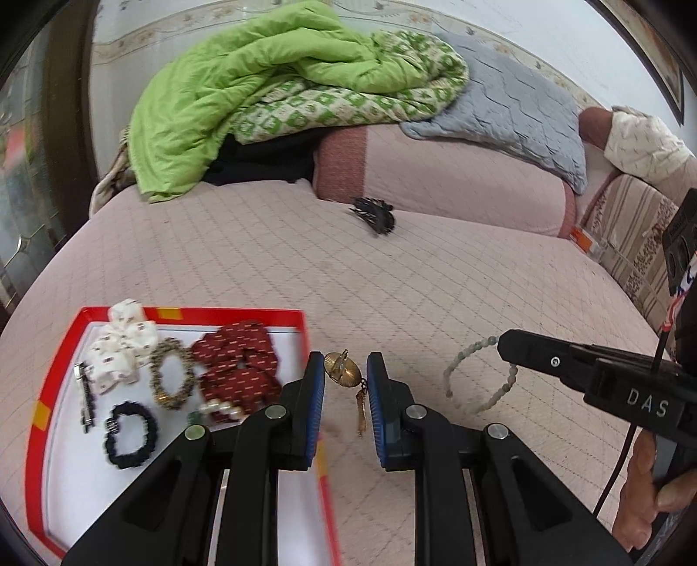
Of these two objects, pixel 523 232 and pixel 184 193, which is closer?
pixel 184 193

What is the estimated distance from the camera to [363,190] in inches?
21.58

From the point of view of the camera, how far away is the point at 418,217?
52.7cm

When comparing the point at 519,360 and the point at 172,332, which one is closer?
the point at 519,360

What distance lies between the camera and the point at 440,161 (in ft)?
1.723

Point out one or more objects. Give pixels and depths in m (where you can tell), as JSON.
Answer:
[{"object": "pale bead bracelet", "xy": [479, 375]}, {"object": "red tray", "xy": [54, 382]}, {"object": "gold earring", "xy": [344, 370], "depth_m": 0.120}]

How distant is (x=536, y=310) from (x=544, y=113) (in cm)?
63.8

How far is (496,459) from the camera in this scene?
54mm

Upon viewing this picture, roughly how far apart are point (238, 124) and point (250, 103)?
6.0cm

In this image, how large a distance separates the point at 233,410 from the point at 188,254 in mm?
263

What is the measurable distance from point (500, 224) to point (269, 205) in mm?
563

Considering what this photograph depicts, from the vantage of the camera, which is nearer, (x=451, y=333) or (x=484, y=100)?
(x=451, y=333)

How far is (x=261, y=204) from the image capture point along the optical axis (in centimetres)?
45.7

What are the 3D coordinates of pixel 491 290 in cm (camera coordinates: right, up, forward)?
(22.1, 0.2, 36.6)

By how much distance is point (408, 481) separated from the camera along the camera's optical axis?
0.163m

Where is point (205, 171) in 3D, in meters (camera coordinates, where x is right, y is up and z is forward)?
(-0.313, 0.268, 0.494)

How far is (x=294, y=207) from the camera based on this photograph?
47.7 centimetres

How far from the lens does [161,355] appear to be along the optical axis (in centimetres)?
19.0
